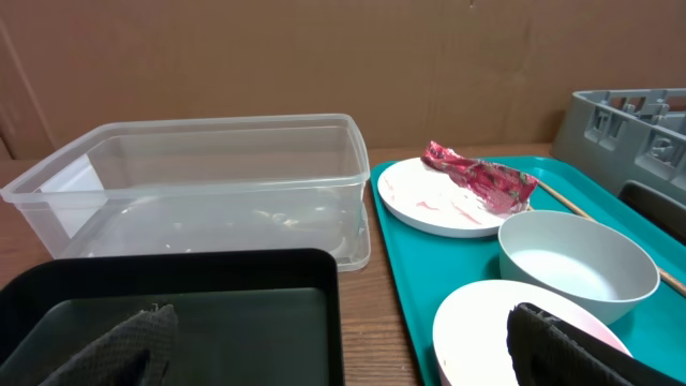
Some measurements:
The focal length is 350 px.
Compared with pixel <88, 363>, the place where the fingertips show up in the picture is higher.
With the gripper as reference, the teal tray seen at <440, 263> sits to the right.
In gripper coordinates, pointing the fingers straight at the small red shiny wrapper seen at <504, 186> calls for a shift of 19 centimetres to the right and 10 centimetres down.
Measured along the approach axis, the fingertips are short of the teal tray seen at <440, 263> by 22 centimetres.
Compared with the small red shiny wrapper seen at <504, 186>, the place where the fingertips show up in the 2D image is lower.
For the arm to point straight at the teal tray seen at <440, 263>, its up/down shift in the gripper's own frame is 15 centimetres down.
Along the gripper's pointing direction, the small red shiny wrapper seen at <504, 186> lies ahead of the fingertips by 30 centimetres.
